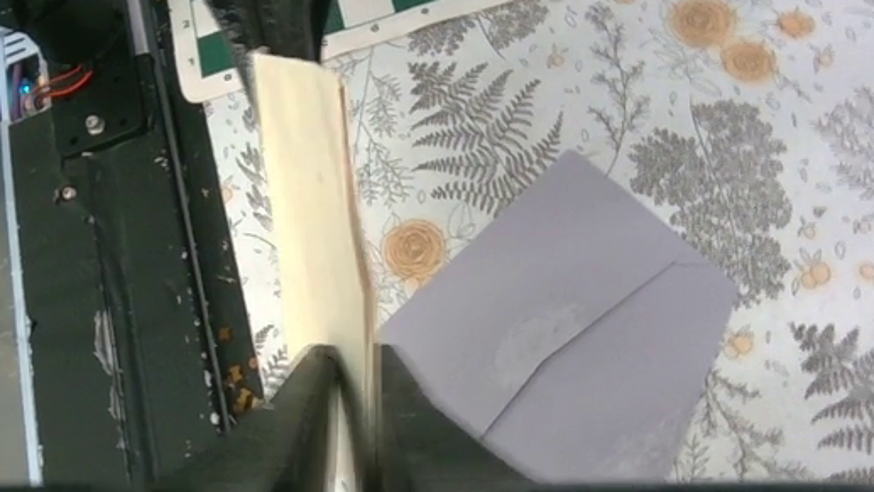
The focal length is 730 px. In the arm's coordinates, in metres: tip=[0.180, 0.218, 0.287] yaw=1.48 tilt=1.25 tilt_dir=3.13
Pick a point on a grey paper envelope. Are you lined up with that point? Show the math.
Grey paper envelope: pixel (555, 337)
Spot straight below the gripper: (351, 360)
Offset right in the image ≈ 0.053 m
Offset up in the image ≈ 0.079 m
Image right, in the arm's axes = (cos(yaw), sin(yaw)) = (cos(1.48), sin(1.48)) = (0.091, 0.996)
Image up, in the arm's axes = (-sin(yaw), cos(yaw)) = (-0.996, 0.091)
Move = offset right × image right + offset up × image up = 0.053 × (0.091, 0.996) + 0.079 × (-0.996, 0.091) = (-0.074, 0.060) m
Target = tip + move = (0.180, 0.218) + (-0.074, 0.060) = (0.106, 0.278) m
Distance to move = √((-0.074)² + 0.060²) = 0.095 m
Lined up (within 0.02 m)? 0.095 ≥ 0.02, so no
